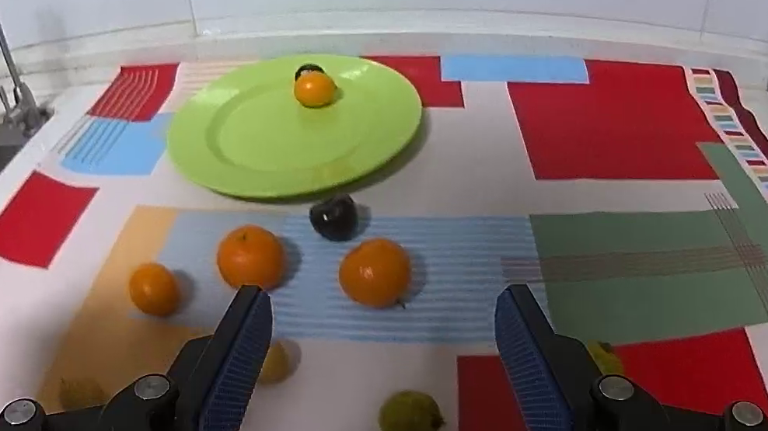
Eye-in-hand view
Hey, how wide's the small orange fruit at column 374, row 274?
38 millimetres.
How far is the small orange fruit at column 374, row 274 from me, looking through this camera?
246 millimetres.
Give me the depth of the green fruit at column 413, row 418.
189 millimetres.
